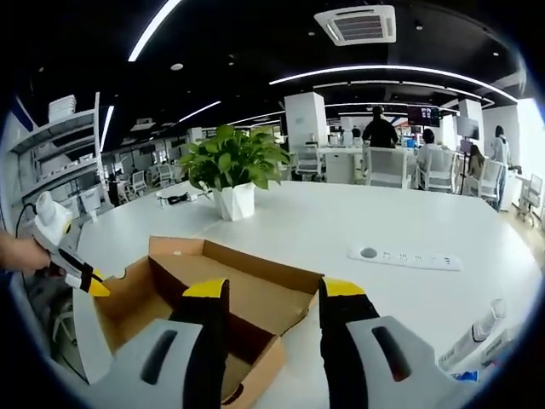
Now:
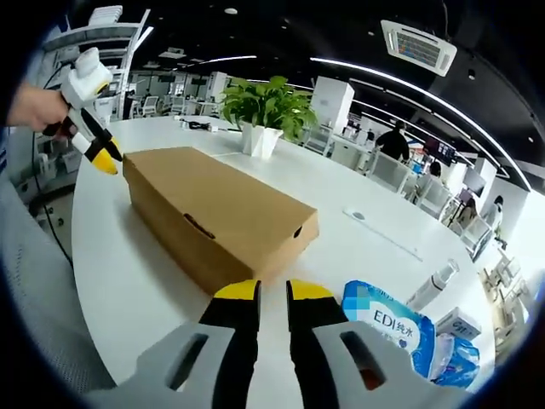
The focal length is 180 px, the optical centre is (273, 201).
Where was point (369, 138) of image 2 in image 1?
[355, 136]
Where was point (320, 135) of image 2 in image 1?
[308, 154]
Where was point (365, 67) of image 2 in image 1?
[323, 69]
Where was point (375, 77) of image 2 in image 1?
[336, 75]
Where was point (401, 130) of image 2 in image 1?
[381, 115]
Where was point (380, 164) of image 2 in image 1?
[375, 159]
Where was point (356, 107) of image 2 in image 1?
[331, 111]
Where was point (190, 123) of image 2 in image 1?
[169, 199]
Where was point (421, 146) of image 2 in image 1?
[405, 120]
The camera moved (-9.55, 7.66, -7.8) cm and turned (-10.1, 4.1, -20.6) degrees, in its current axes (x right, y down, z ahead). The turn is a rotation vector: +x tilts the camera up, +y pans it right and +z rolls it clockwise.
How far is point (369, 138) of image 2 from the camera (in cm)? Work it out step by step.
Same point in image 1: (355, 136)
Lens distortion: too large to triangulate
Estimated depth ≈ 498.2 cm
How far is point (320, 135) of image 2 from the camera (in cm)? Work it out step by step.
Same point in image 1: (308, 154)
Lens distortion: too large to triangulate
Estimated depth ≈ 311.3 cm
